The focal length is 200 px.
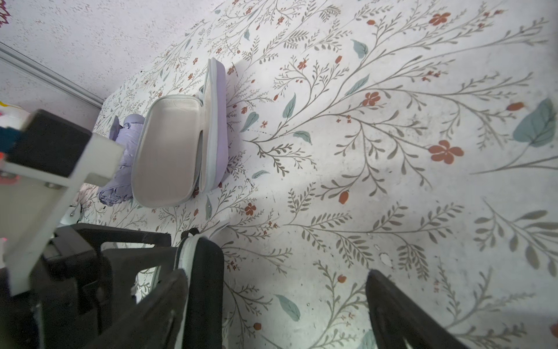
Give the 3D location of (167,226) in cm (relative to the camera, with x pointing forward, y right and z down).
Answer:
(28.5, -15.9, 7.6)

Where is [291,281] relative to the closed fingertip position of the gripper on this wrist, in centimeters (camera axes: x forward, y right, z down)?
(7.9, 1.3, 4.2)

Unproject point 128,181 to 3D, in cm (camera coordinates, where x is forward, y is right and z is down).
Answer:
(35.1, -26.8, 1.8)

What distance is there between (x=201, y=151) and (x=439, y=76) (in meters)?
0.28

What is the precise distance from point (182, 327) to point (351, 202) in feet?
0.48

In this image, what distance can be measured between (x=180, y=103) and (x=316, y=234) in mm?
305

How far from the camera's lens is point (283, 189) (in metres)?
0.21

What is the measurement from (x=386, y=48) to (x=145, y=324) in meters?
0.27

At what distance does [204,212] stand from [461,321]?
0.25 metres

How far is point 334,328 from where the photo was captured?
5.78 inches

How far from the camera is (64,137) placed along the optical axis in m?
0.11

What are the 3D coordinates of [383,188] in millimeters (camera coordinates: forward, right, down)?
(161, 89, 13)

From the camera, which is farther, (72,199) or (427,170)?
(427,170)

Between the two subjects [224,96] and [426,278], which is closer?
[426,278]

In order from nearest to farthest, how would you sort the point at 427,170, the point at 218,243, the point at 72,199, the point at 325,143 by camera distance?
1. the point at 72,199
2. the point at 427,170
3. the point at 325,143
4. the point at 218,243

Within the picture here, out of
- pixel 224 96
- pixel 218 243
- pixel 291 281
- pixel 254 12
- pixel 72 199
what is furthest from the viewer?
pixel 254 12

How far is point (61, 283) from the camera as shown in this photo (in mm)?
110

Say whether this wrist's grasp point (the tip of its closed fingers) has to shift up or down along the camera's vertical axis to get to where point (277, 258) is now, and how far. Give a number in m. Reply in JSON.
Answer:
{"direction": "down", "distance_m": 0.028}

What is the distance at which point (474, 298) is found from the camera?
0.384ft

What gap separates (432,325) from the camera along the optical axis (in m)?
0.06

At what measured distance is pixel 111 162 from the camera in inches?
5.14

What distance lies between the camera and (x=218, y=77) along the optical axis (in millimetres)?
259

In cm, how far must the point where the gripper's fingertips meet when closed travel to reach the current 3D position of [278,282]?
9.5

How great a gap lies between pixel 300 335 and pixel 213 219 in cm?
14.8

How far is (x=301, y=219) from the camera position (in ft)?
0.62

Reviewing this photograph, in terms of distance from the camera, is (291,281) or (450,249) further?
(291,281)

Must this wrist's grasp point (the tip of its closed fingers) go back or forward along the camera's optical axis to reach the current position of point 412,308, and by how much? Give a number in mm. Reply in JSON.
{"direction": "back", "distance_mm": 26}
